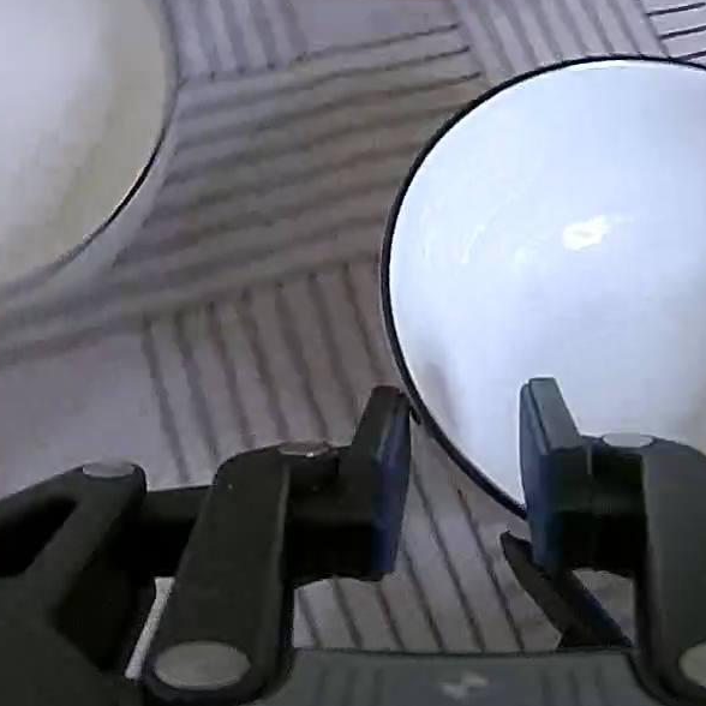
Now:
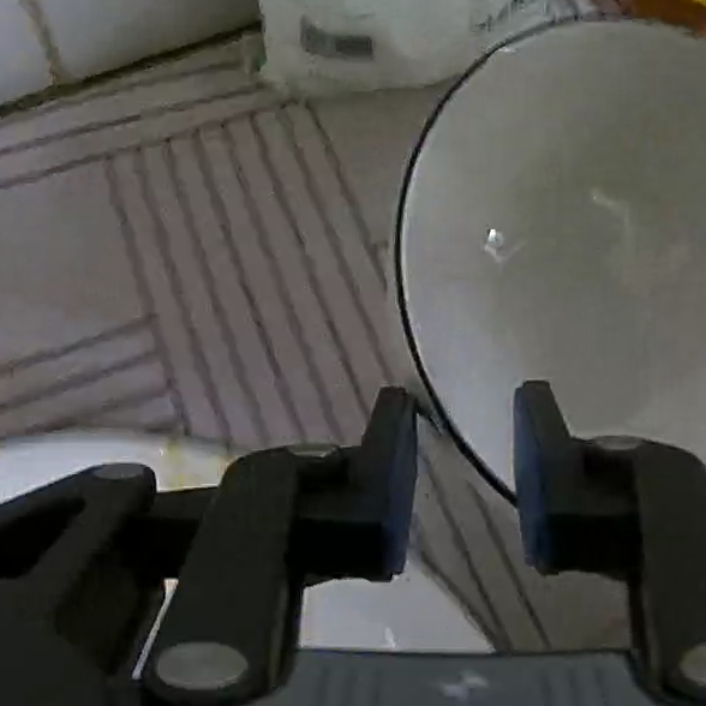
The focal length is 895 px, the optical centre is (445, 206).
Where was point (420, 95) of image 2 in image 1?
hidden
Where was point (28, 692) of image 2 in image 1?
on the gripper
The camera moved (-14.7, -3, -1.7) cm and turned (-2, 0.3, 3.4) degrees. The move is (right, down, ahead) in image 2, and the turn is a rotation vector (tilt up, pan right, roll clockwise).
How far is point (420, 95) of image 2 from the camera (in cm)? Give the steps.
Same point in image 1: hidden, so can't triangulate
Depth by eye ~ 31.0 cm
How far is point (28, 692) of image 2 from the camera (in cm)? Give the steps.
Same point in image 1: it moves with the camera, so can't triangulate
Depth by eye ~ 5.4 cm
